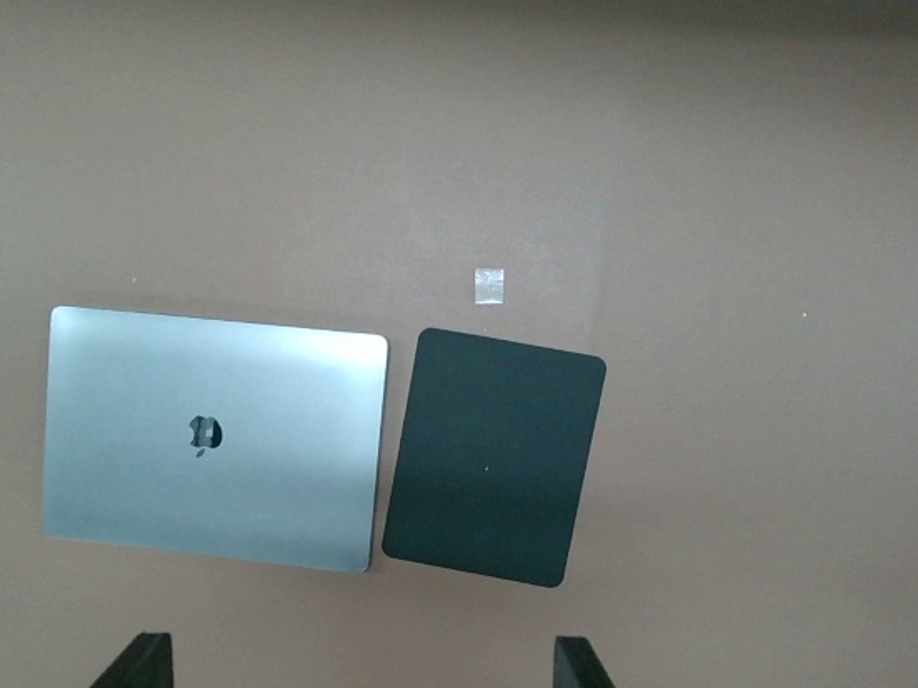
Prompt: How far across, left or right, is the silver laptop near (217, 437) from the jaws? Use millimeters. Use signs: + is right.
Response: -155

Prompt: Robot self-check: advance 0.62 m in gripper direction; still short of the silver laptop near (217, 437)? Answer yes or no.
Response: No.

